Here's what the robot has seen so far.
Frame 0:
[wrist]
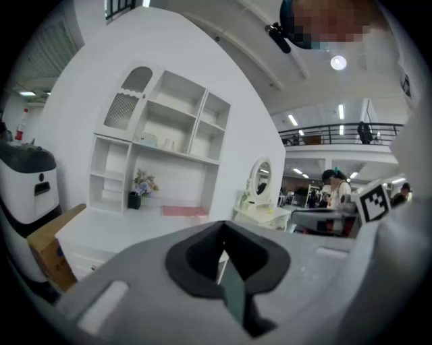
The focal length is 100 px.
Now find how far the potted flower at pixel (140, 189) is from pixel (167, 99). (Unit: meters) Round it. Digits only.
1.09
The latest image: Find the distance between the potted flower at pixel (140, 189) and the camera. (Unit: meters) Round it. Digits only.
0.92
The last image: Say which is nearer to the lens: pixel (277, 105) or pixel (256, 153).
pixel (256, 153)
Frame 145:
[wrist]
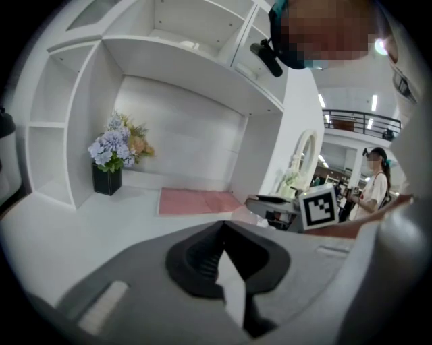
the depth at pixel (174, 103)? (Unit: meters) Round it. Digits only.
0.49
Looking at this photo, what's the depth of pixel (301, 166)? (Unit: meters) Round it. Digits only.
1.73
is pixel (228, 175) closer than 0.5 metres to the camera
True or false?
False.
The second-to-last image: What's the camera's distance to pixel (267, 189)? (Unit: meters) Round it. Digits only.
2.40
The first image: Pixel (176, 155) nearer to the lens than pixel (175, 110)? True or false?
False.
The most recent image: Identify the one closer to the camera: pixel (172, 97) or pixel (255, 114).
pixel (172, 97)
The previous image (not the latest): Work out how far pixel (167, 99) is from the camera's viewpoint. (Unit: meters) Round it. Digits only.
1.00
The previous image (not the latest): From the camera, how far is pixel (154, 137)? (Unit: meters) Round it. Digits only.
0.93
